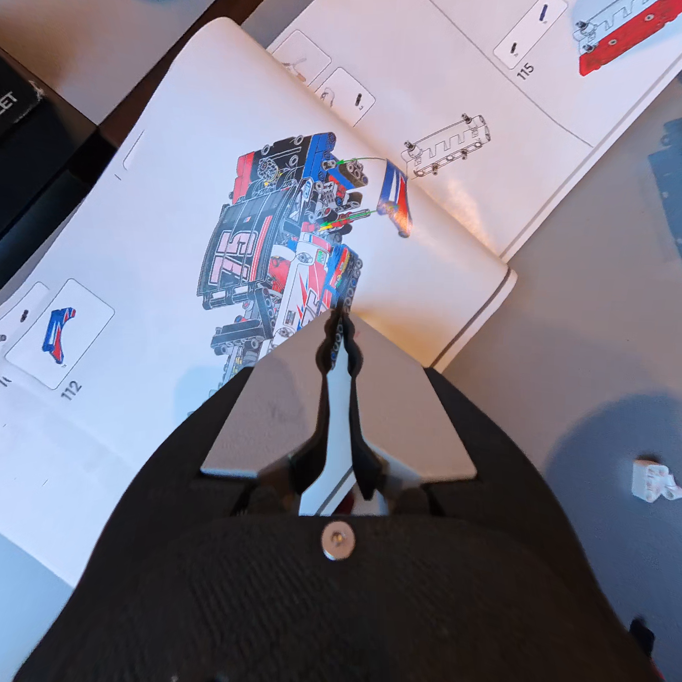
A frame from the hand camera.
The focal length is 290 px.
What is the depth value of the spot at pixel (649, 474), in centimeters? 18.1 centimeters
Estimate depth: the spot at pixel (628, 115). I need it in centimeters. 18.9 centimeters
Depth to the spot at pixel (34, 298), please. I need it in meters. 0.151 meters
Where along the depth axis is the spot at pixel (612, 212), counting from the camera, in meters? 0.190 meters
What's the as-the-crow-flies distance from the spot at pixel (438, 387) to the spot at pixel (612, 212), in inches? 8.1 inches
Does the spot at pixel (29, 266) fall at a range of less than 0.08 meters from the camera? no
